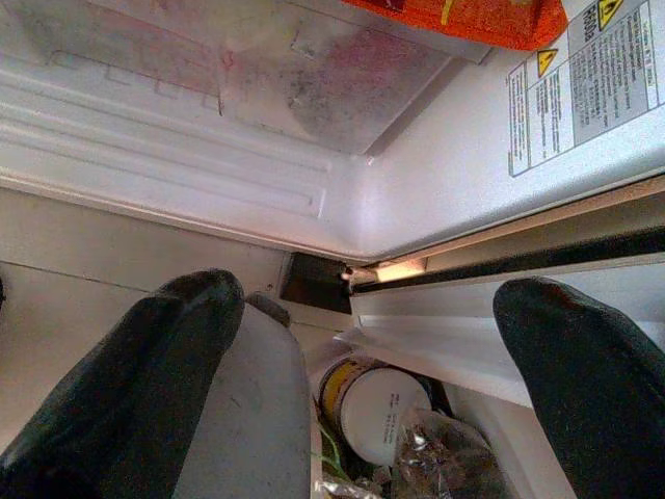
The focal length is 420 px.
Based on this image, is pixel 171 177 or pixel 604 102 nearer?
pixel 604 102

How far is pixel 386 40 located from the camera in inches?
8.82

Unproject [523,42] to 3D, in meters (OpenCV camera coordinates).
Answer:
(0.080, -0.085, 0.176)

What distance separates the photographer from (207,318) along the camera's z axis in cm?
8.5

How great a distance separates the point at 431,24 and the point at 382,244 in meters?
0.218

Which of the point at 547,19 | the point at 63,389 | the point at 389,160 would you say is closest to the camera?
the point at 63,389

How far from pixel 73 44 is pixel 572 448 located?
419 millimetres

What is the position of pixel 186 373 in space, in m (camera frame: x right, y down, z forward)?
(-0.026, 0.023, 0.075)

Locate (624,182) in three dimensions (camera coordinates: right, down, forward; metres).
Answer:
(0.097, -0.021, 0.139)

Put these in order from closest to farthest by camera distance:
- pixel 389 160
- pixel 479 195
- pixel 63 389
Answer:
pixel 63 389, pixel 479 195, pixel 389 160

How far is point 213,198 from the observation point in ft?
1.245

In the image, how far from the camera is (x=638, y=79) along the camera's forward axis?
5.19 inches

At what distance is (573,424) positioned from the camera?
0.255ft

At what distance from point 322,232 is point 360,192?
0.053 m

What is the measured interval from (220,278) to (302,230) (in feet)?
0.990

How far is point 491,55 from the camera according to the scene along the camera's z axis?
8.35 inches

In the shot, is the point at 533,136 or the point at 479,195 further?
the point at 479,195

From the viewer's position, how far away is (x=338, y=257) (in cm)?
41.2

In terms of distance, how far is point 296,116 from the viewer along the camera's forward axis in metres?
0.348

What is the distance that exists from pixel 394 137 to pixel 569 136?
0.673 ft

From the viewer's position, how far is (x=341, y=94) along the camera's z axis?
11.69 inches

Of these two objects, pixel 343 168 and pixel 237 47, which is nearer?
pixel 237 47

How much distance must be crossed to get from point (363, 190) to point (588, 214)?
0.841 feet
